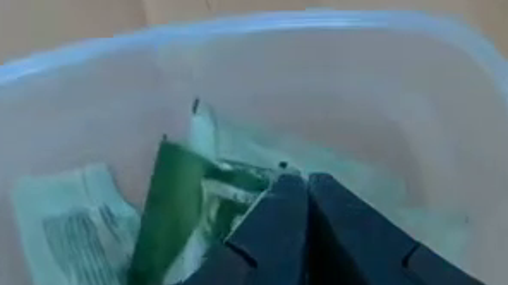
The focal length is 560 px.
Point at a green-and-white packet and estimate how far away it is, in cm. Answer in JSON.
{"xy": [76, 220], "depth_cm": 14.4}
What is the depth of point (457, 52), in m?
0.163
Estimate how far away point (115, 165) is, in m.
0.156
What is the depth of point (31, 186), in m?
0.149
